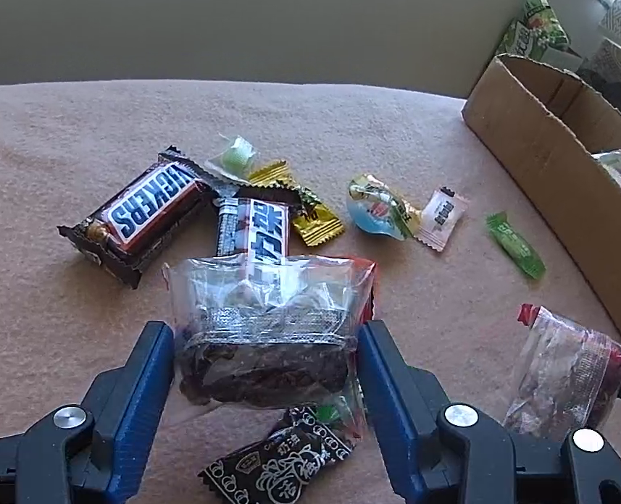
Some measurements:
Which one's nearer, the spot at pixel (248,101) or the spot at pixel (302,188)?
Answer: spot at pixel (302,188)
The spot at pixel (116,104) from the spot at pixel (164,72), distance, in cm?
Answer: 47.8
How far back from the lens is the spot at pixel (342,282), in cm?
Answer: 13.0
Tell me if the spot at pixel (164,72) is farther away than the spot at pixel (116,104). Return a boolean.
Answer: true
